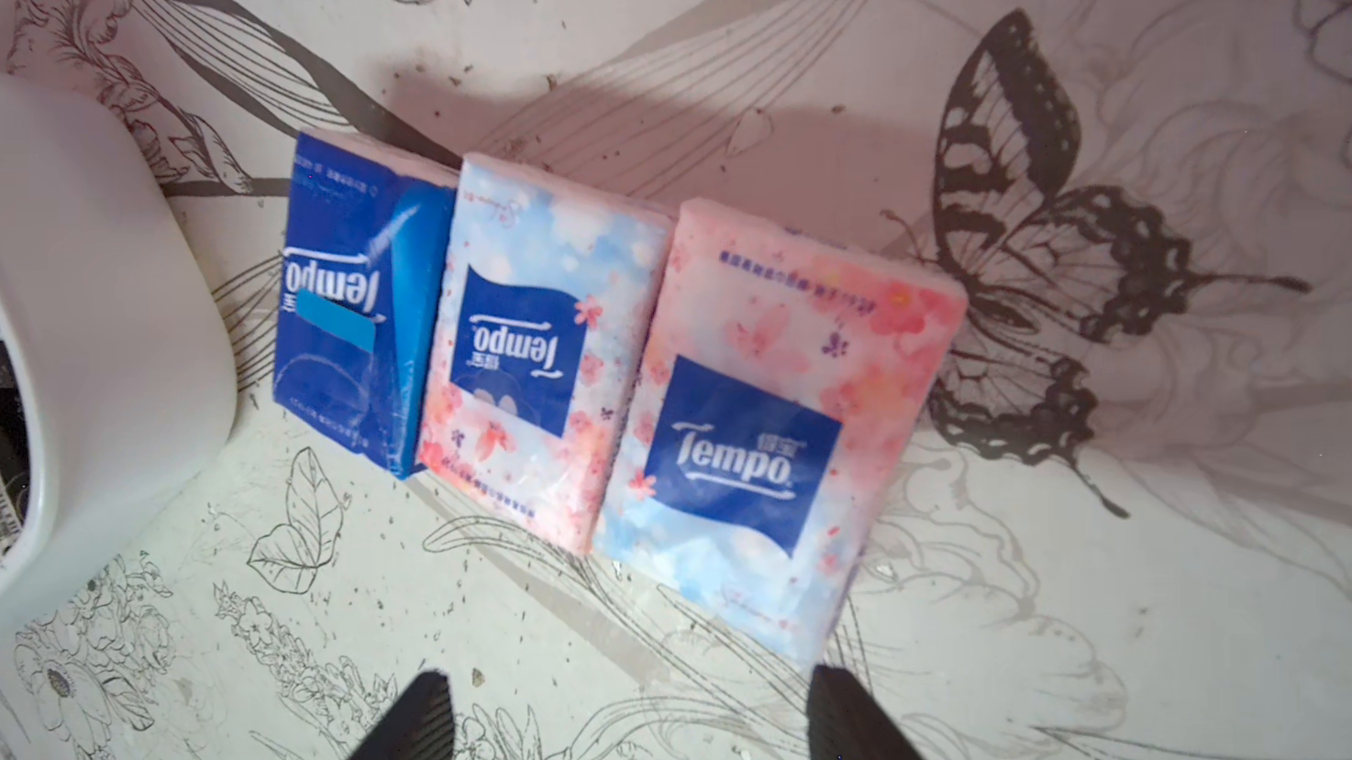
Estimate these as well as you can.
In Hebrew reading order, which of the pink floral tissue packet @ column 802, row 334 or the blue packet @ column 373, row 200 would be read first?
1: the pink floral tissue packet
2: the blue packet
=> 1
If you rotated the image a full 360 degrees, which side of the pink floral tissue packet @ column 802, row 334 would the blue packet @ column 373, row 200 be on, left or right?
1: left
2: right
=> 1
